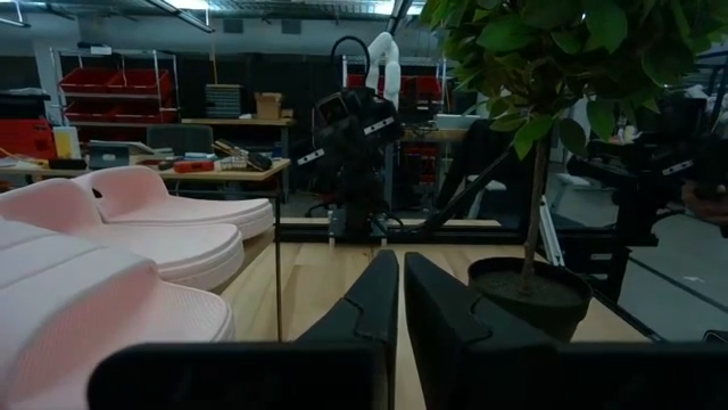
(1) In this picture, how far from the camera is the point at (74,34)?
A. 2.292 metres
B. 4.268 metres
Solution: B. 4.268 metres
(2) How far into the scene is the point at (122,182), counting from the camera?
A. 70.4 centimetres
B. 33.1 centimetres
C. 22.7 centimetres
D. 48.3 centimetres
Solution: B. 33.1 centimetres
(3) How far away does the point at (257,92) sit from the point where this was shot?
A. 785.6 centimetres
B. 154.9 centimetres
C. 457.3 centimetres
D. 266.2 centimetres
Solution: C. 457.3 centimetres
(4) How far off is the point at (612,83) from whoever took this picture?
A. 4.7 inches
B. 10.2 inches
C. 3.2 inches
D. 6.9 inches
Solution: B. 10.2 inches
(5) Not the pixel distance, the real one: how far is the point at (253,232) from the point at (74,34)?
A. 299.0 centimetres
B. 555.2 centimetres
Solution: B. 555.2 centimetres
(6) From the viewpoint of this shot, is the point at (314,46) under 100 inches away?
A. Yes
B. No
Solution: B. No
